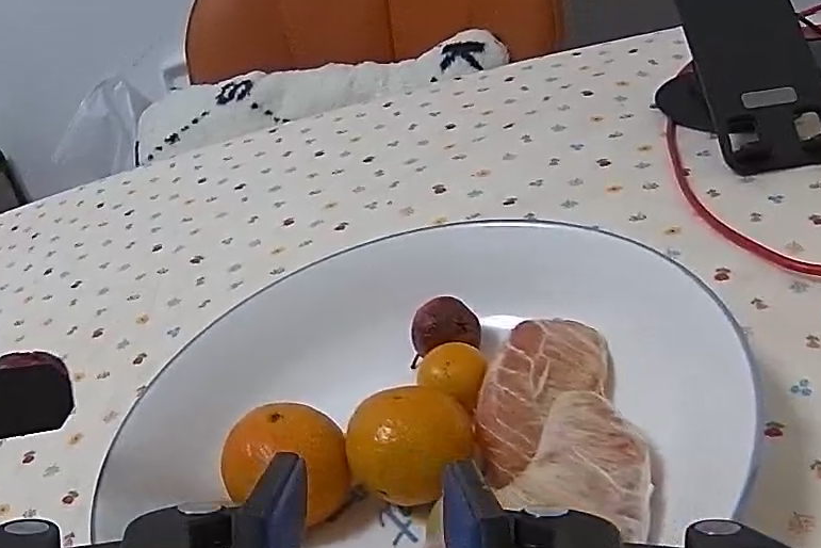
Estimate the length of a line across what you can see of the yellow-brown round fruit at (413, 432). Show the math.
Actual size ≈ 3.6 cm
Endpoints: (377, 493), (439, 390)
Size in the image = √((439 − 377)² + (493 − 390)²) = 120 px
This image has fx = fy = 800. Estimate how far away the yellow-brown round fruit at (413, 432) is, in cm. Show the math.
Depth = focal length × actual size / size in the image = 800 × 3.6 / 120 = 24.0 cm
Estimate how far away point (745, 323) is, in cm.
27.2
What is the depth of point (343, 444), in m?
0.244
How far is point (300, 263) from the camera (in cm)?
40.2
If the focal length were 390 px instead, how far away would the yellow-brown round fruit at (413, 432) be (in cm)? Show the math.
Depth = focal length × actual size / size in the image = 390 × 3.6 / 120 = 11.7 cm
